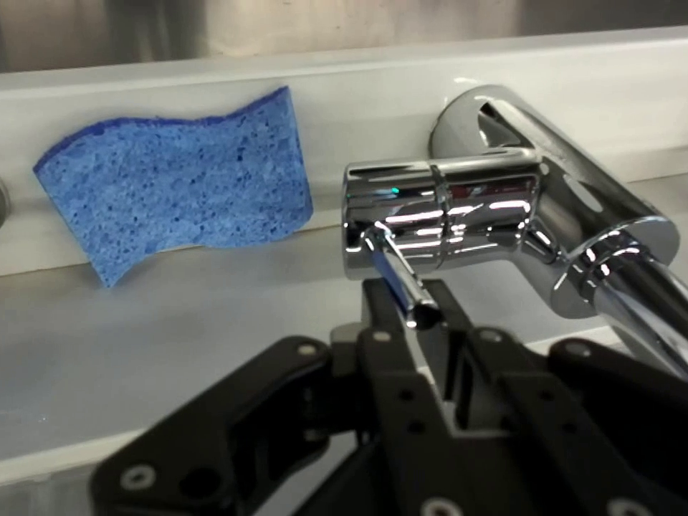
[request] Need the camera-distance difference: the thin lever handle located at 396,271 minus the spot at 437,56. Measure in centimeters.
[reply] -7.3cm.
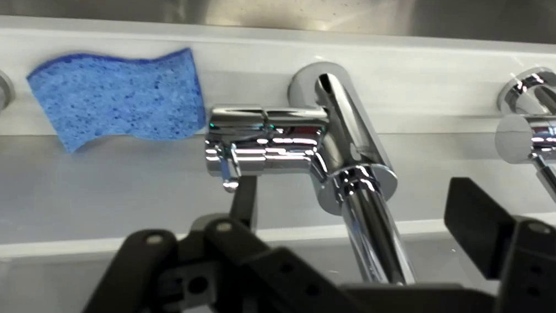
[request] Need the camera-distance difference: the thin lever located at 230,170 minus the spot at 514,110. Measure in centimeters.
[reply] -11.6cm.
